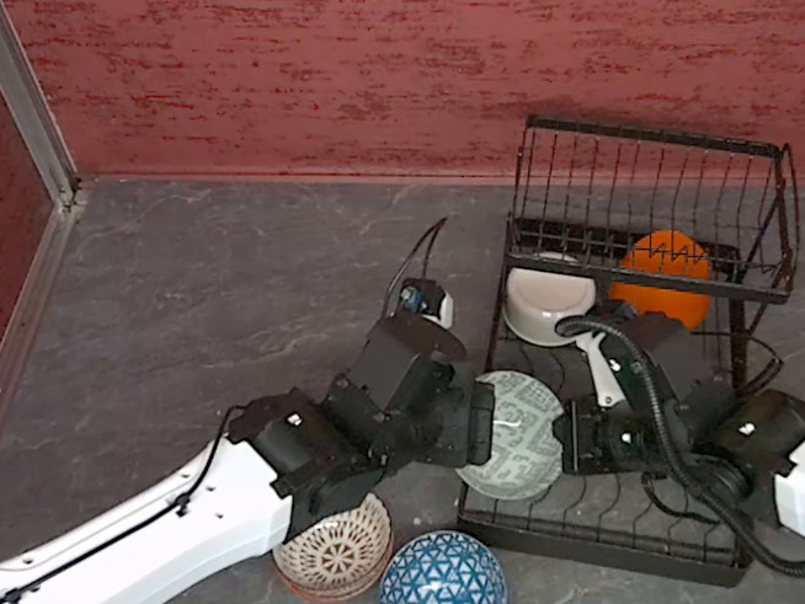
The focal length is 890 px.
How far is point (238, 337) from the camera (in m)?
1.07
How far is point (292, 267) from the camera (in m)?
1.14
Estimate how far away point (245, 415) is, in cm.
57.1
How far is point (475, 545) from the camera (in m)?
0.82
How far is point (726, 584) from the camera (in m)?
0.87
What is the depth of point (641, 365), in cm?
62.4
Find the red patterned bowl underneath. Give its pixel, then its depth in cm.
(310, 592), 81.1 cm
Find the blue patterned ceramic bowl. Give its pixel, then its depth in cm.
(443, 597), 84.6 cm
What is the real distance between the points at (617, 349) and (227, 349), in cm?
56.3
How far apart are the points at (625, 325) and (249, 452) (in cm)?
30.3
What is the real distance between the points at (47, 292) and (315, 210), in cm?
35.8
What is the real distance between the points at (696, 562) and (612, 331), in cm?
32.8
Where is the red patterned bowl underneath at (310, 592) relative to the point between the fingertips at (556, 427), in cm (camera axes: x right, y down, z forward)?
-22.8, 14.4, -3.2
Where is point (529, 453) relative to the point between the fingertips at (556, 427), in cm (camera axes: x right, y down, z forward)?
-2.4, 2.8, 1.8
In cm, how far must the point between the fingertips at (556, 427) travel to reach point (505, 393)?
6.0
